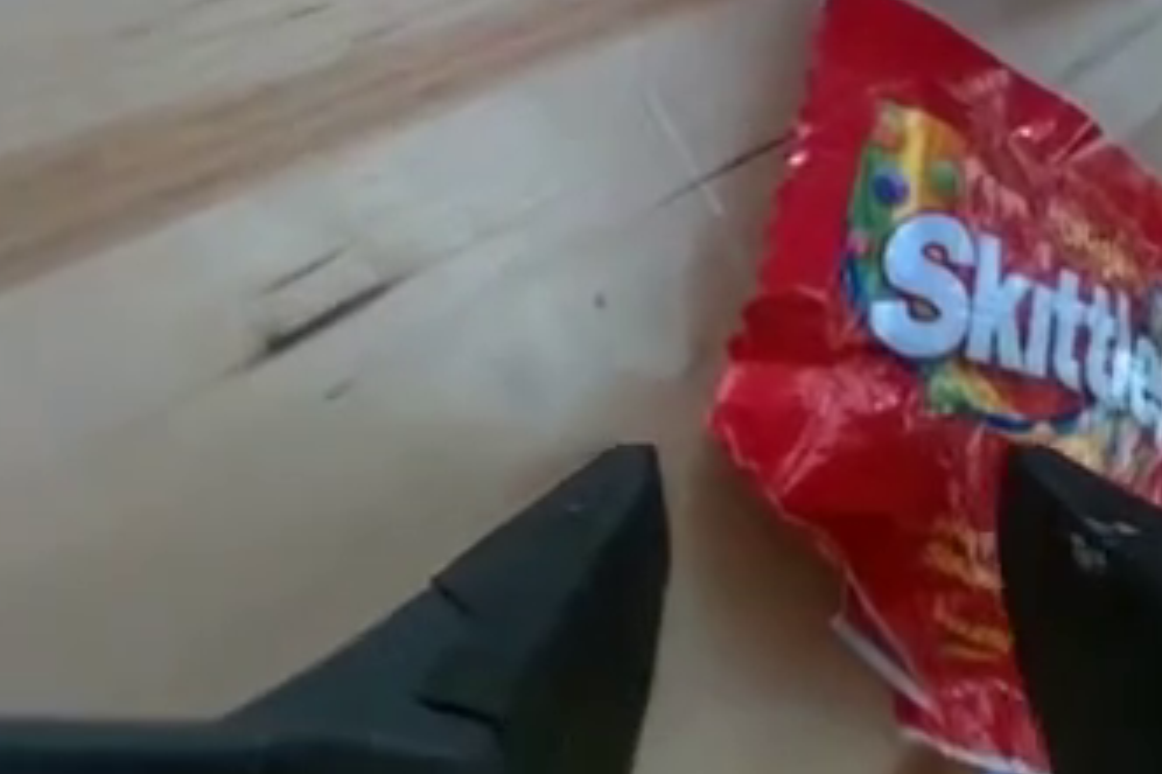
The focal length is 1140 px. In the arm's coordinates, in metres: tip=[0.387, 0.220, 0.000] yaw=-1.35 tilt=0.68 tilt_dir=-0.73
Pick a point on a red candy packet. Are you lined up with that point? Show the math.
Red candy packet: at (988, 306)
Spot straight below the gripper: (840, 502)
Gap right in the picture ~ 0.016 m
Gap up in the picture ~ 0.019 m
Picture right, in the arm's axes = (cos(yaw), sin(yaw)) = (cos(-1.35), sin(-1.35)) = (0.219, -0.976)
Picture up, in the arm's axes = (-sin(yaw), cos(yaw)) = (0.976, 0.219)
Move = gap right * picture right + gap up * picture up = 0.016 * (0.219, -0.976) + 0.019 * (0.976, 0.219) = (0.022, -0.011) m
New position = tip + move = (0.387, 0.220) + (0.022, -0.011) = (0.409, 0.209) m
Length of the move = sqrt(0.022**2 + (-0.011)**2) = 0.025 m
Lined up (within 0.02 m)? 0.025 >= 0.02, so no
